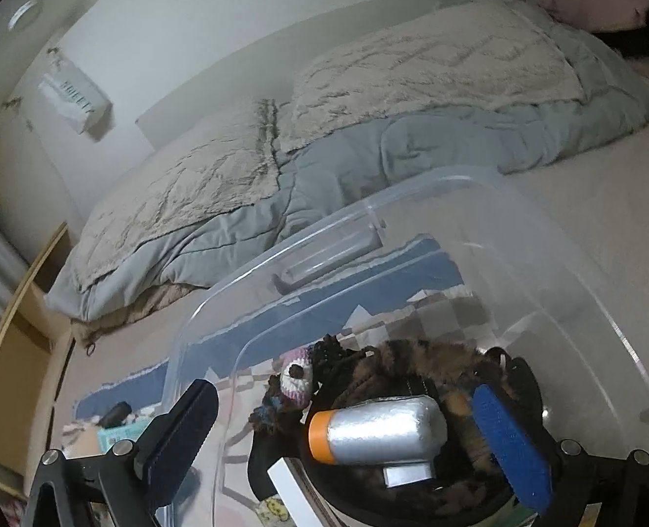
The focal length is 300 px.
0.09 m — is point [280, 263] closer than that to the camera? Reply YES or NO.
NO
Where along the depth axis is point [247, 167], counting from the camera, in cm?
around 56.4 cm
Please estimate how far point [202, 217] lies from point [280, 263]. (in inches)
around 17.1 in
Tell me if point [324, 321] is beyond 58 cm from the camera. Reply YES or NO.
NO
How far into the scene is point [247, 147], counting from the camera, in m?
around 0.568 m
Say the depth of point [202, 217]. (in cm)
around 58.4 cm
